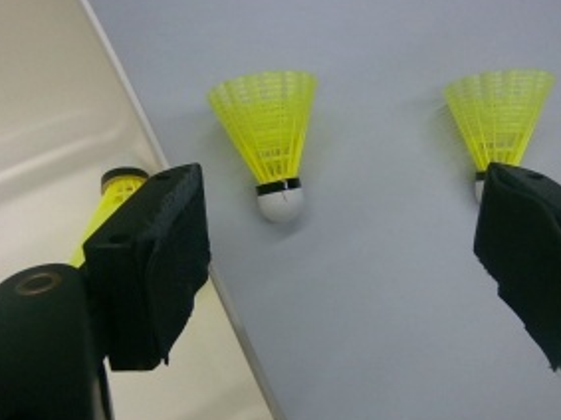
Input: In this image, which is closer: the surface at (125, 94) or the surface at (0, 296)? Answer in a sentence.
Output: When the surface at (125, 94) and the surface at (0, 296) are compared by distance to the camera, the closer is the surface at (0, 296).
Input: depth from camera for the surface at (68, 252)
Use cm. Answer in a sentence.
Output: The picture puts the surface at (68, 252) at a depth of 24.7 cm.
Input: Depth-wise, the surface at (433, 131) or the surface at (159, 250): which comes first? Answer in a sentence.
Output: Of the surface at (433, 131) and the surface at (159, 250), the camera is closer to the surface at (159, 250).
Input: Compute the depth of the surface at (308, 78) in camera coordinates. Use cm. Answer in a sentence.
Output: The surface at (308, 78) lies at roughly 23.6 cm from the camera.
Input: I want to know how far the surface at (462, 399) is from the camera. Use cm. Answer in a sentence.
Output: Relative to the camera, the surface at (462, 399) sits at a depth of 23.5 cm.
